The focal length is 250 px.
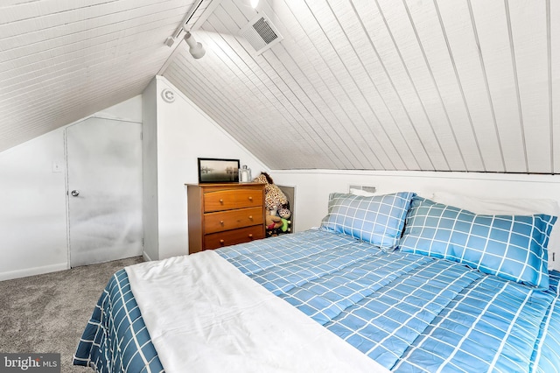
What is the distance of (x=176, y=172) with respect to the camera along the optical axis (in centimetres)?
287

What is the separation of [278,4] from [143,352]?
1782 millimetres

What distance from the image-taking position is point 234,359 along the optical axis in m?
0.69

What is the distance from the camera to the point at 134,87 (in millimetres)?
2736

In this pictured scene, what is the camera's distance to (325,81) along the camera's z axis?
182 cm

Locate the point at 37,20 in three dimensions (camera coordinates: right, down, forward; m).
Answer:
(-0.86, -0.59, 0.88)

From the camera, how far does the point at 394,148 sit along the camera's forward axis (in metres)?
2.07

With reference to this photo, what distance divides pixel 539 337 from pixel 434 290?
34cm

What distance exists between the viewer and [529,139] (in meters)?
1.45

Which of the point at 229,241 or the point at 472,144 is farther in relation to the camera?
the point at 229,241

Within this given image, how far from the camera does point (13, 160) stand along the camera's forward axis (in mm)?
2561

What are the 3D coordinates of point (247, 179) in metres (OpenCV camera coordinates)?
(-0.43, -0.10, 3.25)

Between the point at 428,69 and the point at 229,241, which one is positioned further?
the point at 229,241

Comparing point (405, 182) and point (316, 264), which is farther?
point (405, 182)

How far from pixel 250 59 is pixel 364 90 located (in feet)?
3.08

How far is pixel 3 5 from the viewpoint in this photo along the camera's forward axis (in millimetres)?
713

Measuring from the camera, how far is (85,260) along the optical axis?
299cm

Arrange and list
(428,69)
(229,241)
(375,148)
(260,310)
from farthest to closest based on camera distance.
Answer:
(229,241) > (375,148) > (428,69) > (260,310)

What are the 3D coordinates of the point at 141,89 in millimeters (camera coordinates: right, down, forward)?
(-1721, -1200, 3053)

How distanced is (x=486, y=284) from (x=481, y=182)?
92 centimetres

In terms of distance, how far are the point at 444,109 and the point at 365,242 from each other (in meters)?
1.03

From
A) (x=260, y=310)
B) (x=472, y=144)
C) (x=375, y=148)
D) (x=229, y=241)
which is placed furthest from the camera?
(x=229, y=241)

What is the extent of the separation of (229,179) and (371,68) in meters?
2.22
